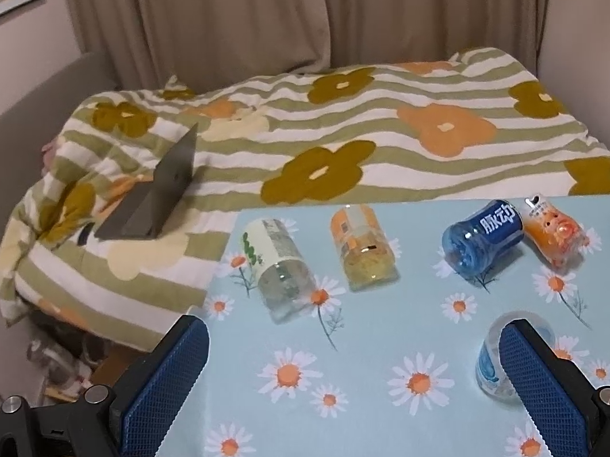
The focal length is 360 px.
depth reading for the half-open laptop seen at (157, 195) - 73.5 cm
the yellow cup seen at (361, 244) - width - 5.4 cm
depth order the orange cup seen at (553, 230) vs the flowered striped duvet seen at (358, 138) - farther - the flowered striped duvet
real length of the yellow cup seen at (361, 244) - 10.0 cm
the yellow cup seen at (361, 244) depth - 38.2 cm
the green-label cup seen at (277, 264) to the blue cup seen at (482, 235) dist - 22.2 cm
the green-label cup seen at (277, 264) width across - 5.8 cm
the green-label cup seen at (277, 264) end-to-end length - 12.0 cm
